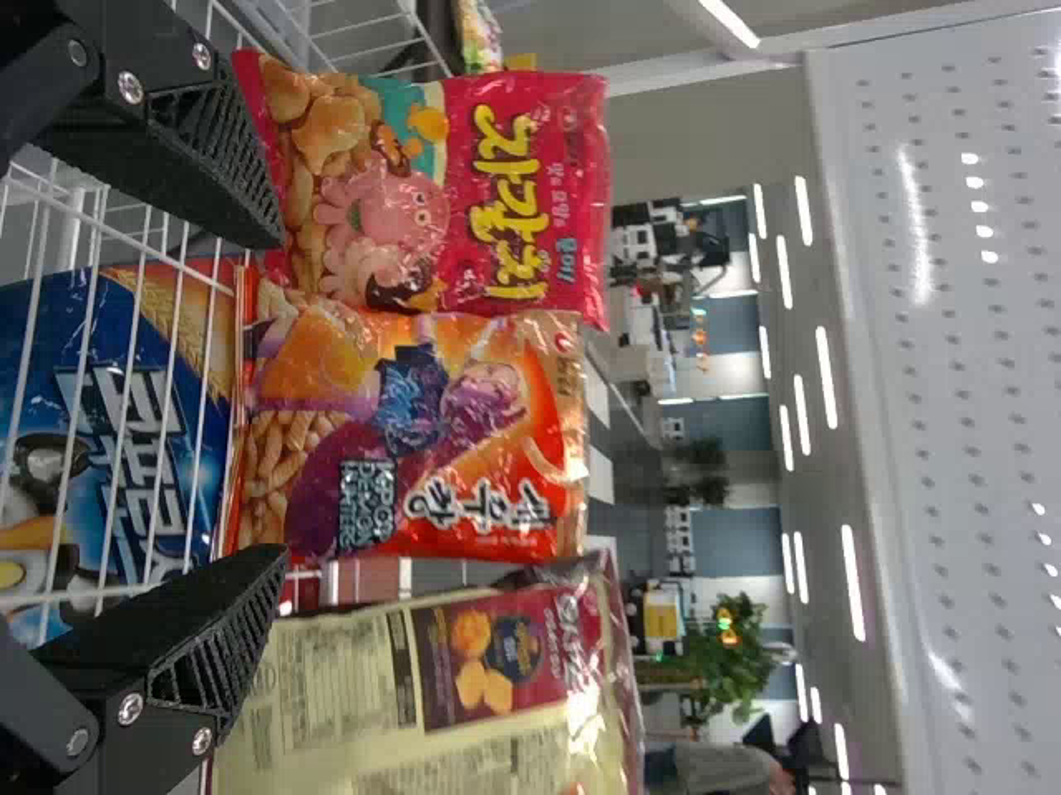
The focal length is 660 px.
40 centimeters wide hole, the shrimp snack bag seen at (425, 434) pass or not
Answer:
Yes
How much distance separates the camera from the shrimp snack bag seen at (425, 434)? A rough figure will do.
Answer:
36 centimeters
